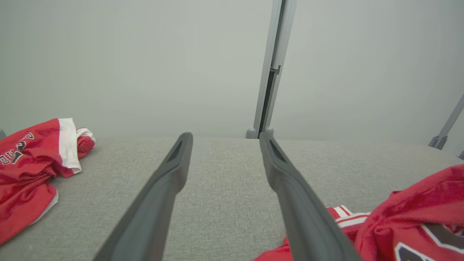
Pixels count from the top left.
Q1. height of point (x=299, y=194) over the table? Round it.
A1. Approximately 15 cm

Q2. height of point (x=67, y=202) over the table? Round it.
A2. Approximately 0 cm

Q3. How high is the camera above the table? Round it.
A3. Approximately 19 cm

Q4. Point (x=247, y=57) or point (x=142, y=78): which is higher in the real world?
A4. Point (x=247, y=57)

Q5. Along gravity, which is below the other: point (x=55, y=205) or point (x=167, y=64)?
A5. Point (x=55, y=205)

